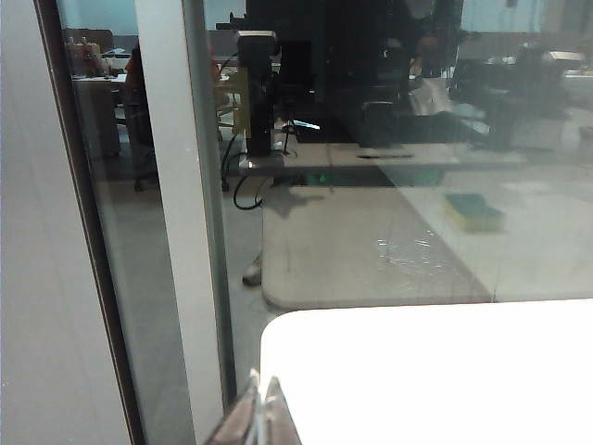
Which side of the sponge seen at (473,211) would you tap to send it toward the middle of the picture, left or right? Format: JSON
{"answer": "right"}
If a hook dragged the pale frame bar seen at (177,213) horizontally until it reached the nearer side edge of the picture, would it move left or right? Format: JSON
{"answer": "left"}
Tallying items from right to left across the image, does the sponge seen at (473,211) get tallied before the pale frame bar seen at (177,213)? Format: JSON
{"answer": "yes"}
